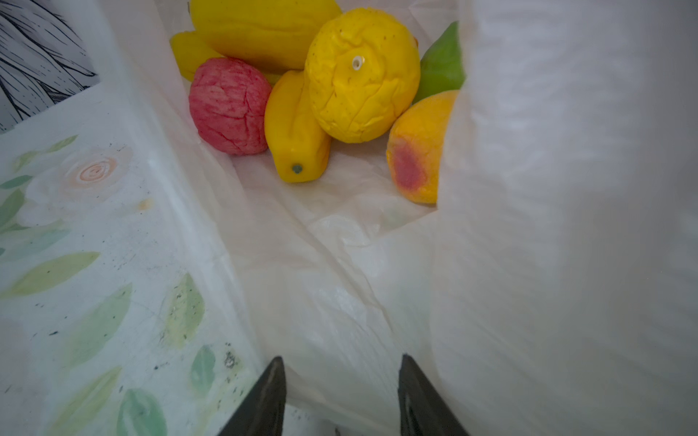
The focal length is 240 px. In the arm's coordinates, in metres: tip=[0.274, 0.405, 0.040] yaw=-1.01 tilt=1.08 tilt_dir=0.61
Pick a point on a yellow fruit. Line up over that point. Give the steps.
Yellow fruit: at (362, 64)
Spot straight below the gripper: (345, 380)
Error right in the picture ~ 0.017 m
Error up in the picture ~ 0.134 m
Picture right, in the arm's axes = (cos(yaw), sin(yaw)) = (cos(-1.01), sin(-1.01)) = (0.532, -0.847)
Picture up, in the arm's axes = (-sin(yaw), cos(yaw)) = (0.847, 0.532)
Move = error right * picture right + error up * picture up = 0.017 * (0.532, -0.847) + 0.134 * (0.847, 0.532) = (0.123, 0.057) m
Goal = tip + move = (0.274, 0.405) + (0.123, 0.057) = (0.397, 0.462) m
Length of the move = sqrt(0.123**2 + 0.057**2) = 0.136 m
Lined up before moving (within 0.02 m)? 0.136 >= 0.02, so no
